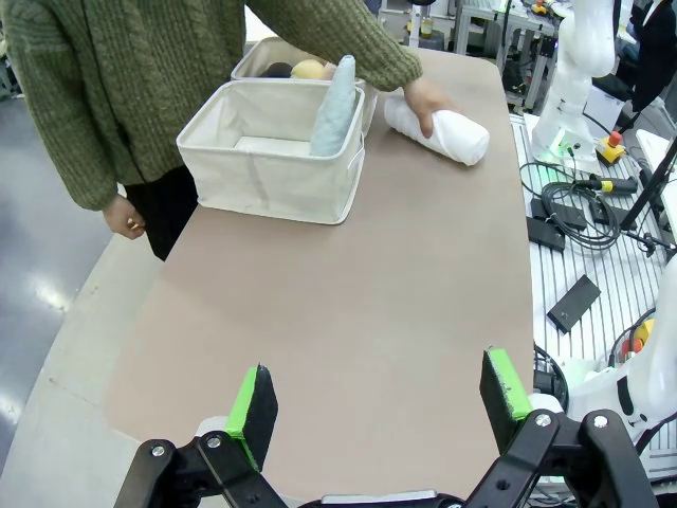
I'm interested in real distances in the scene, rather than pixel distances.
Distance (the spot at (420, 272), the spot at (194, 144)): 437 mm
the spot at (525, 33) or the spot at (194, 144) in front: The spot at (194, 144)
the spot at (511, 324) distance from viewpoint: 522 mm
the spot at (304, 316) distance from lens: 540 mm
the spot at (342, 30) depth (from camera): 584 mm
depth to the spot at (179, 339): 519 mm
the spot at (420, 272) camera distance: 579 mm
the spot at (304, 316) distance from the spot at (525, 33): 3062 mm
